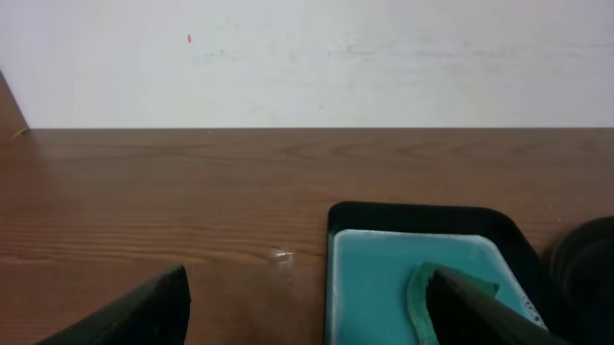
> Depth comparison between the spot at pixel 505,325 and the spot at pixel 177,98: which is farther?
the spot at pixel 177,98
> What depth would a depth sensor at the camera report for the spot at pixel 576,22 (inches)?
20.9 inches
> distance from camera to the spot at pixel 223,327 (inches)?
10.1 inches
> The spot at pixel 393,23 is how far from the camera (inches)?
20.3 inches
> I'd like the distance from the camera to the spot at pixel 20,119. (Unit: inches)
23.3 inches
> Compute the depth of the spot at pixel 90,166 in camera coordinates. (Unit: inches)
19.0 inches
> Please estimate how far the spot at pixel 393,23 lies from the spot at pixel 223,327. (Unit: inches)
19.8 inches
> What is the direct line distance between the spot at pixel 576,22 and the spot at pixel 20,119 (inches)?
40.4 inches
